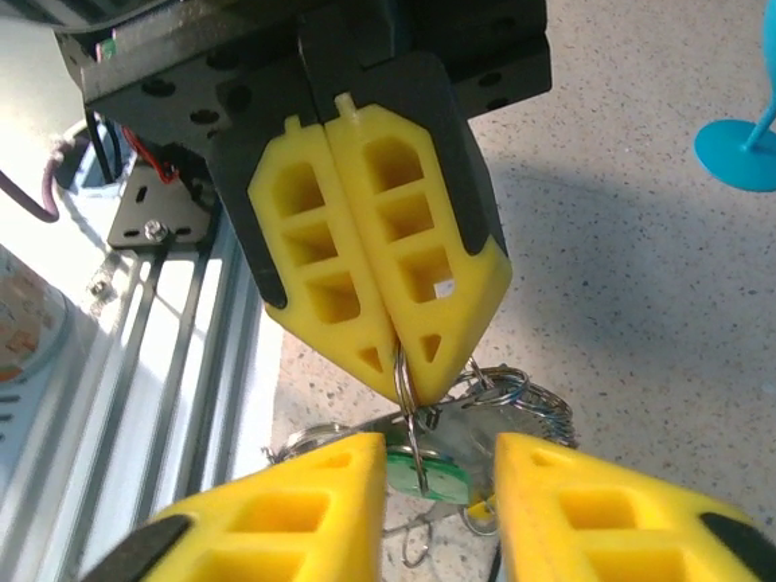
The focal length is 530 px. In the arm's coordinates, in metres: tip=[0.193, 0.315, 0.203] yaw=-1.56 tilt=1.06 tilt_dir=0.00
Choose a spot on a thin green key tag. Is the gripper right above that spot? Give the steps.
Thin green key tag: pixel (447, 480)
Where the gripper would land: (438, 497)
Gap right in the picture: about 0.002 m
Gap up in the picture: about 0.004 m
Picture right, in the arm's axes = (cos(yaw), sin(yaw)) = (cos(-1.56), sin(-1.56)) = (0.011, -1.000)
Picture up, in the arm's axes = (-sin(yaw), cos(yaw)) = (1.000, 0.011)
Move = gap right * picture right + gap up * picture up = 0.002 * (0.011, -1.000) + 0.004 * (1.000, 0.011) = (0.004, -0.002) m
New position = tip + move = (0.193, 0.315) + (0.004, -0.002) = (0.197, 0.313) m
Length of the move = sqrt(0.004^2 + (-0.002)^2) = 0.004 m
Lined up (within 0.02 m)? 0.004 < 0.02, so yes
